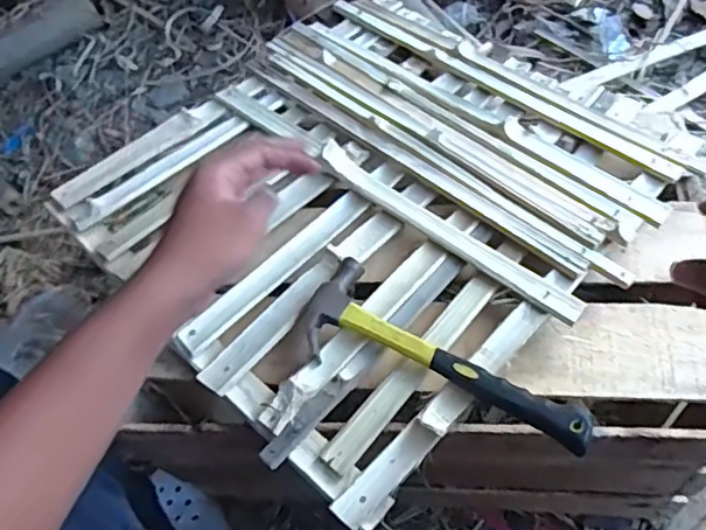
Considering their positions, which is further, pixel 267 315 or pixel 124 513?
pixel 267 315

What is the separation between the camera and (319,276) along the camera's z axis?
2.052 ft

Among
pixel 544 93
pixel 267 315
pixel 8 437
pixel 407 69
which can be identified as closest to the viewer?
pixel 8 437

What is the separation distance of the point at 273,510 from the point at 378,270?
1.330 feet

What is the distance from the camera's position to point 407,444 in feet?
1.728

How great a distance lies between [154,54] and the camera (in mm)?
1278

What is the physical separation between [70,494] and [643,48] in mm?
1114

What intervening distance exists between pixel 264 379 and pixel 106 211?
25.9cm

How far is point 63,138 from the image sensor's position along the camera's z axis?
1.217m

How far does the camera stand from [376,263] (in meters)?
0.652

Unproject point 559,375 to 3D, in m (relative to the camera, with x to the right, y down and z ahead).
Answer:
(0.184, 0.098, 0.563)

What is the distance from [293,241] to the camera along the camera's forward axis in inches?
26.06

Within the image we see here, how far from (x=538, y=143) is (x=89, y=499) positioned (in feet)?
1.684

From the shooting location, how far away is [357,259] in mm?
635

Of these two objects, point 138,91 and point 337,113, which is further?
point 138,91

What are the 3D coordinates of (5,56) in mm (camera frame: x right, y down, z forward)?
(-639, -388, 1274)

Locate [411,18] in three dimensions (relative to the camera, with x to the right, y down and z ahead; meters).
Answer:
(0.079, -0.329, 0.851)

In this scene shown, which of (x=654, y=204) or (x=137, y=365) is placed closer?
(x=137, y=365)

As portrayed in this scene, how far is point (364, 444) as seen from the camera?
1.770 ft

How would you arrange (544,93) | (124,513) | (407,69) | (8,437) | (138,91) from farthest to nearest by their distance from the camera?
(138,91)
(407,69)
(544,93)
(124,513)
(8,437)

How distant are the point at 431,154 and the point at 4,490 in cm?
46.8

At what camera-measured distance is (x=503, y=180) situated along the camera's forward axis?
646 millimetres

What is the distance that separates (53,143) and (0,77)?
0.191 m
